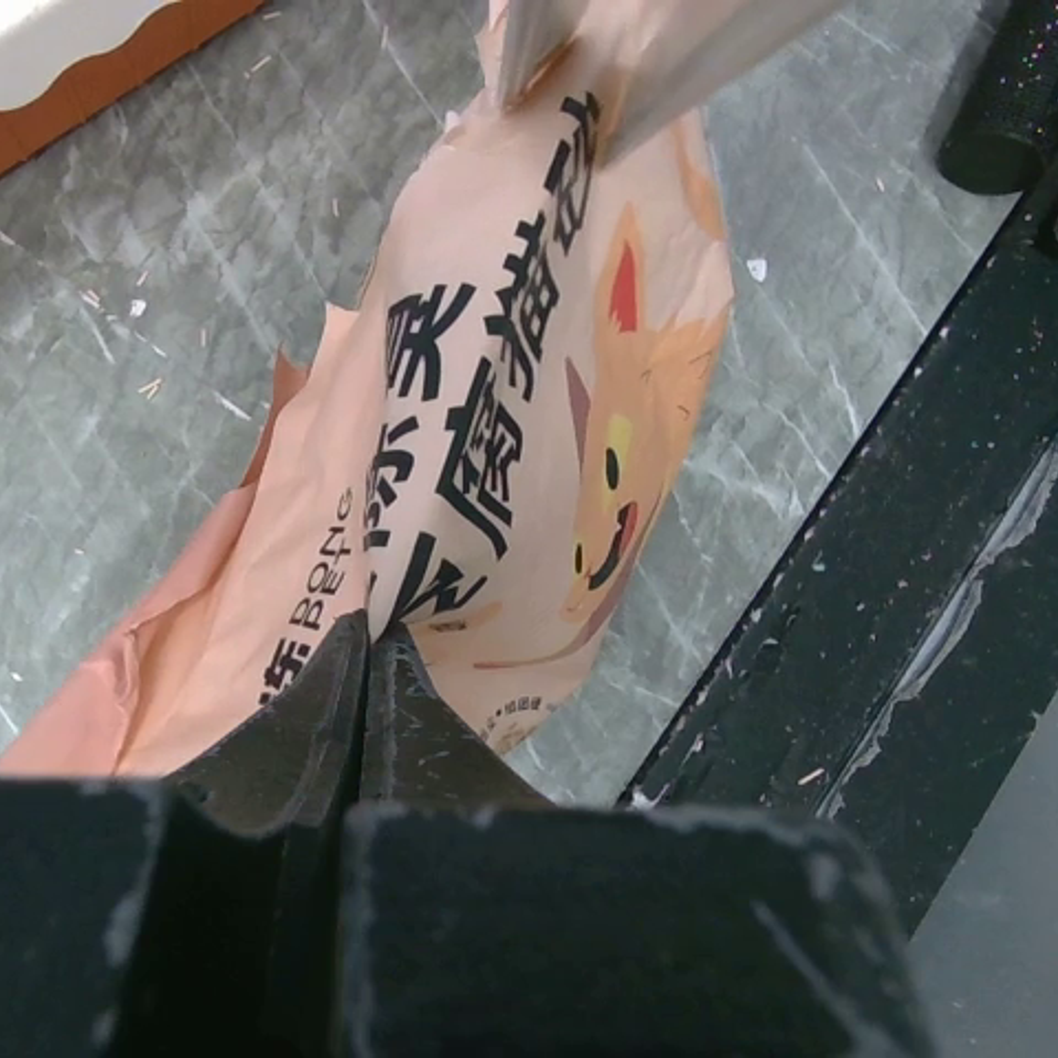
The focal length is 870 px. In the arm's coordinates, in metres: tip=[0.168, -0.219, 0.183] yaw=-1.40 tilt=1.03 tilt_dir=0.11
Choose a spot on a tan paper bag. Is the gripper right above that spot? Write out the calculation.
Tan paper bag: pixel (461, 479)
Where the gripper would land: (356, 649)
Error right in the picture ≈ 0.014 m
Error up in the picture ≈ 0.026 m
Picture right, in the arm's axes = (cos(yaw), sin(yaw)) = (cos(-1.40), sin(-1.40)) = (0.170, -0.985)
Picture up, in the arm's axes = (-sin(yaw), cos(yaw)) = (0.985, 0.170)
Move = error right * picture right + error up * picture up = 0.014 * (0.170, -0.985) + 0.026 * (0.985, 0.170) = (0.028, -0.009) m
Goal = tip + move = (0.168, -0.219) + (0.028, -0.009) = (0.196, -0.228) m
Distance to move = sqrt(0.028^2 + (-0.009)^2) = 0.029 m
Lined up (within 0.02 m)? 0.029 >= 0.02, so no
